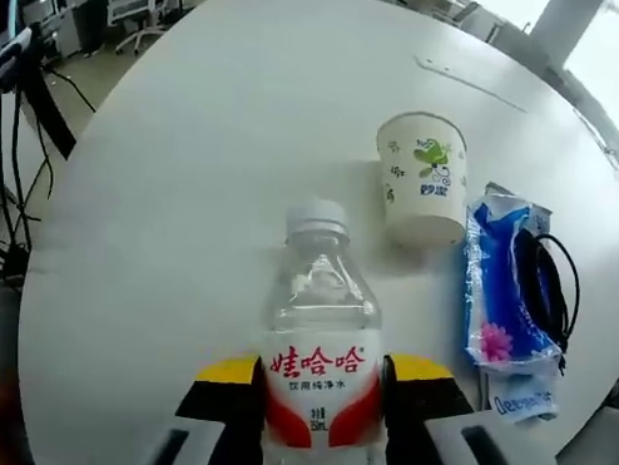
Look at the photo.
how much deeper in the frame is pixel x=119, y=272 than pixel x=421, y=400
7.8 cm
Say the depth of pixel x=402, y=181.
15.1 cm
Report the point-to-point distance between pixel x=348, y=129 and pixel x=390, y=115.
6.2 cm
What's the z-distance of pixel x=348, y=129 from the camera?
23.1 cm
